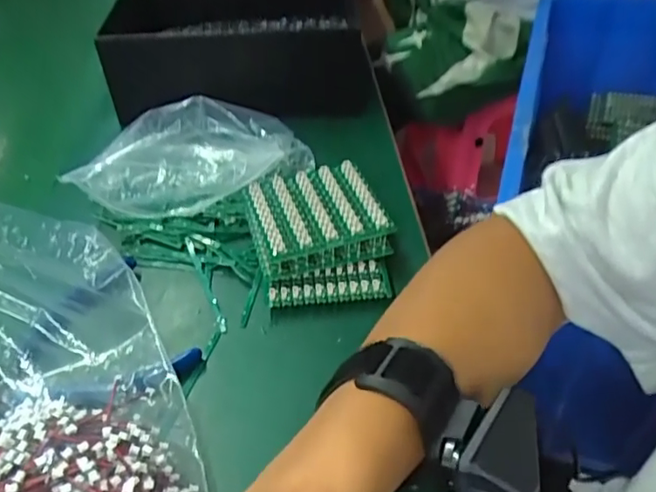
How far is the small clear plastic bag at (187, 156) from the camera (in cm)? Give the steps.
Edge pixels: (59, 179), (313, 158)
Physical size ~ 20.0 cm
Apparent size = sqrt((313 - 59)**2 + (179 - 158)**2) = 255 px
Focal length ~ 580 px
Distance from the camera = focal length * physical size / apparent size = 580 * 20.0 / 255 = 45.5 cm
